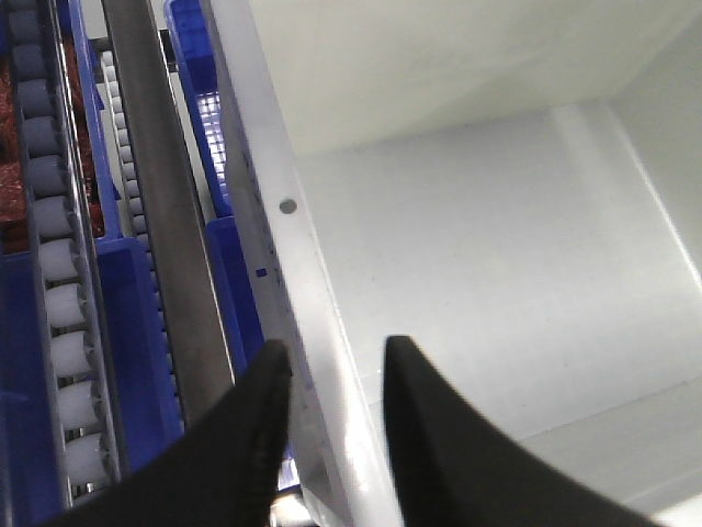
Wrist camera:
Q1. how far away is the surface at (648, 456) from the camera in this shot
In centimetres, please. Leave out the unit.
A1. 28.6

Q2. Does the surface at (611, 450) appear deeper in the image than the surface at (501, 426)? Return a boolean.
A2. False

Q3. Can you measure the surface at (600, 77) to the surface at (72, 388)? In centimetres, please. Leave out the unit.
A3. 48.5

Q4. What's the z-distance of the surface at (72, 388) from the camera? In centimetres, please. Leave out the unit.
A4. 37.9

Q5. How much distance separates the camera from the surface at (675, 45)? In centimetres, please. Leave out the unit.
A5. 42.6

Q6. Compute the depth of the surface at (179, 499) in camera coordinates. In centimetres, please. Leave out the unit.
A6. 6.3

